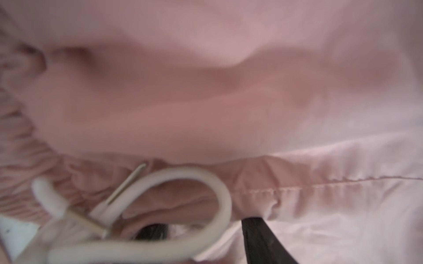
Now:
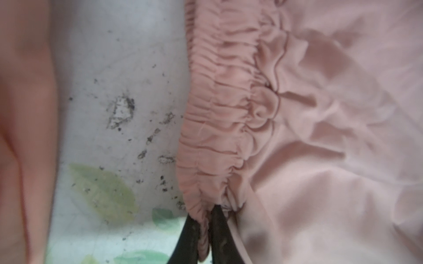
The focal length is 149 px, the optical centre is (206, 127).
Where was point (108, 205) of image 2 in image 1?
out of view
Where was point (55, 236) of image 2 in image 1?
out of view
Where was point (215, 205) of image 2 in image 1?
moved
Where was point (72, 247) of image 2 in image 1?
out of view
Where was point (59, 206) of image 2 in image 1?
out of view
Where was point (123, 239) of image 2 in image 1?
out of view
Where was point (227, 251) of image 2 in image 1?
on the gripper
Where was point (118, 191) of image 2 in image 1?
out of view
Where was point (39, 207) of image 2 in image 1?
out of view
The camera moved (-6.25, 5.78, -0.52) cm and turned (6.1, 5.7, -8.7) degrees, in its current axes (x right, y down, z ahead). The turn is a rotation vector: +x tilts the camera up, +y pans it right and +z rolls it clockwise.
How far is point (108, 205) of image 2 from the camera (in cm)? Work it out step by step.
In image 1: out of view, so can't triangulate
Depth by eye ≈ 8.6 cm
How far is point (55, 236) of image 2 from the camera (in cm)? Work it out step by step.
In image 1: out of view, so can't triangulate
Depth by eye ≈ 8.3 cm
